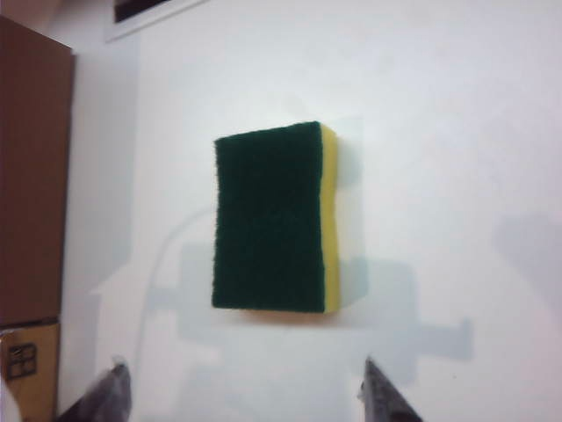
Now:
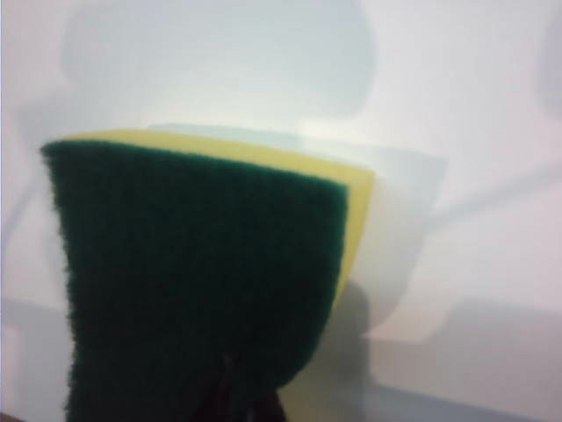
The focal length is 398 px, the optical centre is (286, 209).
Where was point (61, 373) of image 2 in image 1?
out of view
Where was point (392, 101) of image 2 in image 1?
out of view
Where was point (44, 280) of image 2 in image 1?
out of view
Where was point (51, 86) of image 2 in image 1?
out of view
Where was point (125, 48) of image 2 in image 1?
out of view
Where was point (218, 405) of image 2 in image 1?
on the gripper
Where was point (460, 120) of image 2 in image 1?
out of view
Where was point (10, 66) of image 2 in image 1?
out of view
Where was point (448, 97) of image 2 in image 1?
out of view
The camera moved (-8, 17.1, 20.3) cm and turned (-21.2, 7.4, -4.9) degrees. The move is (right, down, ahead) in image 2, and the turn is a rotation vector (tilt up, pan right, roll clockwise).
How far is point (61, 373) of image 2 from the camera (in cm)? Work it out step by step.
Match in image 1: out of view, so can't triangulate
Estimated depth ≈ 15.4 cm
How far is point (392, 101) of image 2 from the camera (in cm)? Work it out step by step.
Match in image 1: out of view, so can't triangulate
Estimated depth ≈ 9.5 cm
